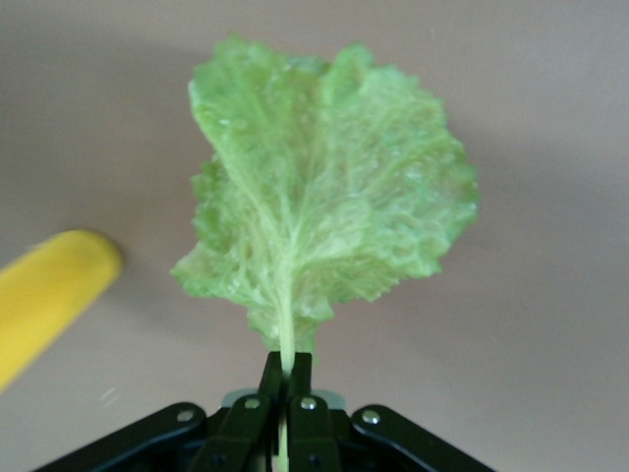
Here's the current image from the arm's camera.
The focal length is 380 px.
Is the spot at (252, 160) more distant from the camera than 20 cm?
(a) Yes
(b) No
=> b
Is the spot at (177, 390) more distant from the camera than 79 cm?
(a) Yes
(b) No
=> b
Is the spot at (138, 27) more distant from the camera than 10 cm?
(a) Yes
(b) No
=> a
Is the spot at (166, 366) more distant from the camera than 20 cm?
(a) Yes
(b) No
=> a
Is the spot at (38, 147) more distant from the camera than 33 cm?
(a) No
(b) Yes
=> a
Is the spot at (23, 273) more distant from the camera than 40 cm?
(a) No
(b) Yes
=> a
